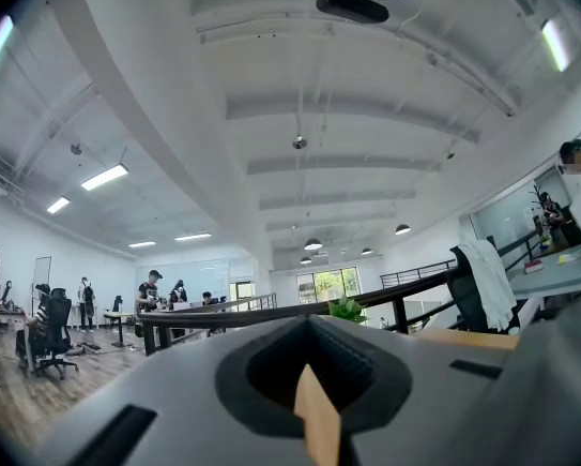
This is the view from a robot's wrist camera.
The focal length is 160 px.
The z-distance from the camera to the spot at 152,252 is 498.6 centimetres.
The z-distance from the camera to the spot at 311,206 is 488.3 centimetres.
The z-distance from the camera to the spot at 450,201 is 344.1 centimetres.
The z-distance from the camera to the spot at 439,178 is 367.7 centimetres.
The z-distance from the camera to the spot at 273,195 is 444.5 centimetres.
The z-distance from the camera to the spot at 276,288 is 590.9 centimetres.
